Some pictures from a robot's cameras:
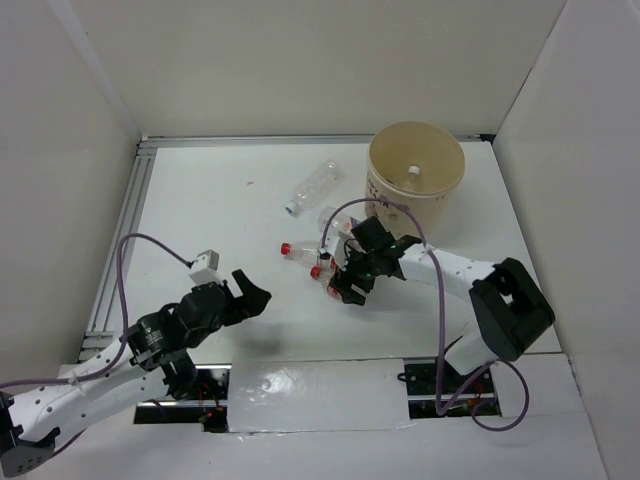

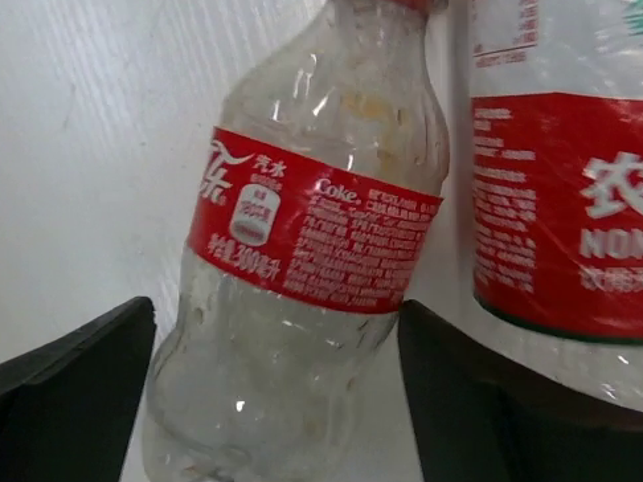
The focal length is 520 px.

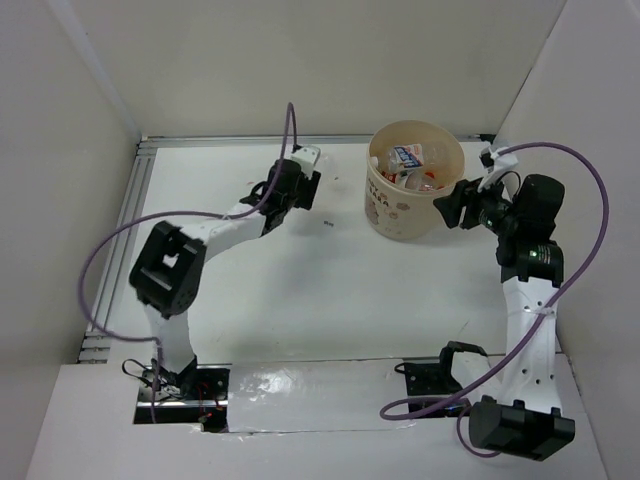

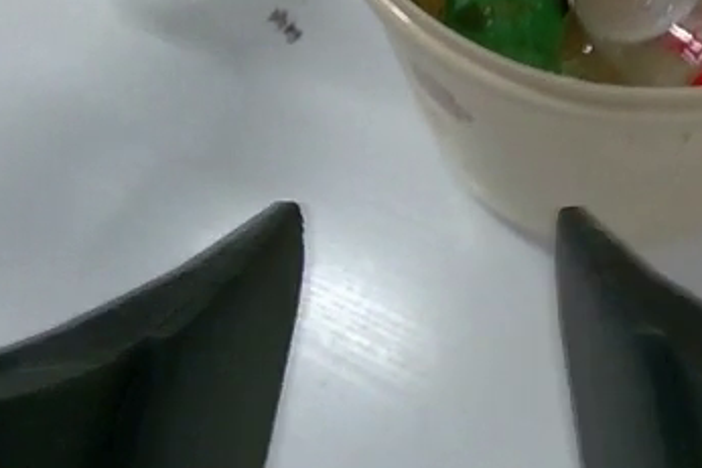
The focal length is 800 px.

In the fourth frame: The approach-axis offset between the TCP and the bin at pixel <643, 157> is 7.9 centimetres.
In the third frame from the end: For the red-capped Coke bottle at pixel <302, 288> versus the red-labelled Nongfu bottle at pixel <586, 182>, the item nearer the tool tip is the red-capped Coke bottle.
